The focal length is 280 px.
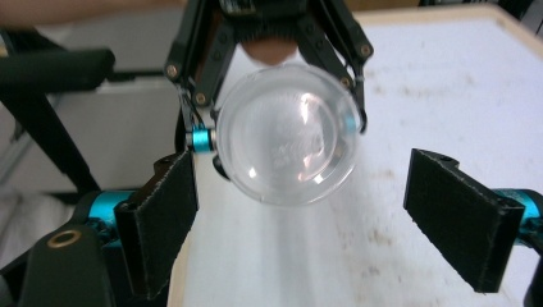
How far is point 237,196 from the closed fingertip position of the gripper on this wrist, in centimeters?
18.6

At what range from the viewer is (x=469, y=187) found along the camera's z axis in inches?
2.80

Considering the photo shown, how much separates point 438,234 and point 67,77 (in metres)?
0.440

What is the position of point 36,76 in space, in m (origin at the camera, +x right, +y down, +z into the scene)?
(-0.308, -0.103, 0.363)

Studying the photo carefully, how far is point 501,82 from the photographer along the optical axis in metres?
0.385

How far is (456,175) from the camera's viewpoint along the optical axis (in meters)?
0.076

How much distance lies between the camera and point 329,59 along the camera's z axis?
0.550 ft

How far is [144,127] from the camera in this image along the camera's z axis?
121.9 centimetres

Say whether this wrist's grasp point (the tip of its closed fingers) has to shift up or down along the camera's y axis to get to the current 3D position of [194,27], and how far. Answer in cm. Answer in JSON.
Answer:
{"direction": "up", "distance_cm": 8.3}

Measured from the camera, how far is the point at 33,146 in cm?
114.9

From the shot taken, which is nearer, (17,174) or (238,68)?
(238,68)

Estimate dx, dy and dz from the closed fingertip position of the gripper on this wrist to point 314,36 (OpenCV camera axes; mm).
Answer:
(18, -79, 55)

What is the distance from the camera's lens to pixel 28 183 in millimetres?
1036

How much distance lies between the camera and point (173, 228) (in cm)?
8.0

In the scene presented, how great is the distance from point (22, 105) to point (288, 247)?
45.2cm

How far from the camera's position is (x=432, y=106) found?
1.182ft

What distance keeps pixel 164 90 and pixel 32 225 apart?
1099 millimetres

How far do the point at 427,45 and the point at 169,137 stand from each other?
1001 millimetres

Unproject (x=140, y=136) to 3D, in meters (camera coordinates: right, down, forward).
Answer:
(-0.558, -0.077, 1.188)

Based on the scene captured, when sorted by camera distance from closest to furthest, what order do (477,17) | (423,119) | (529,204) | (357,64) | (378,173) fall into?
(529,204) → (357,64) → (378,173) → (423,119) → (477,17)

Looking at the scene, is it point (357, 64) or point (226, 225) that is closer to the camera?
point (357, 64)

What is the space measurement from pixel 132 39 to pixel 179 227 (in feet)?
6.547

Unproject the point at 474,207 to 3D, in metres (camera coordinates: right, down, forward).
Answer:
(0.051, 0.014, 0.069)

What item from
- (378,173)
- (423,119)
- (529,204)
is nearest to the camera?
(529,204)

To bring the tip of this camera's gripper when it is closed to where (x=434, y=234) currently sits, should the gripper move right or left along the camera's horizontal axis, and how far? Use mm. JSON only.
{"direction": "right", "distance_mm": 42}

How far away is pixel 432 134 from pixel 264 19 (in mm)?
262

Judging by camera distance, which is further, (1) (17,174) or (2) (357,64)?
(1) (17,174)
